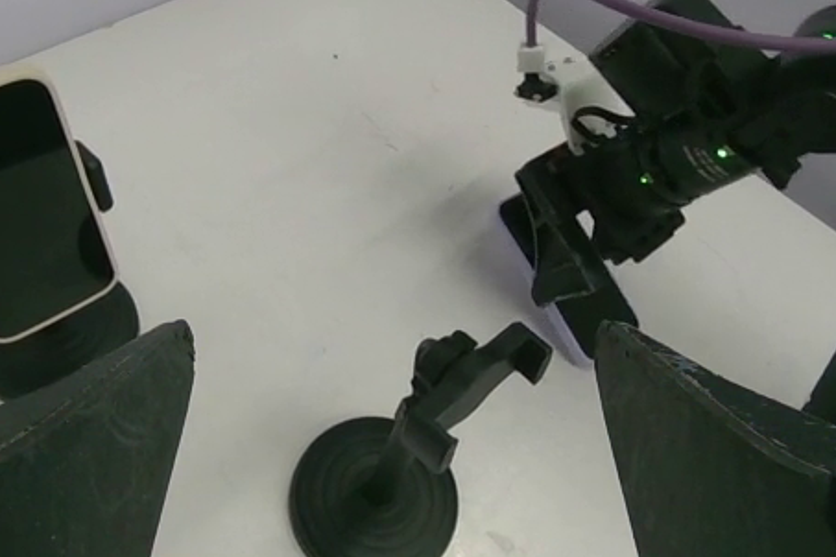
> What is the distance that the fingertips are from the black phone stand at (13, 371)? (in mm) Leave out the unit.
416
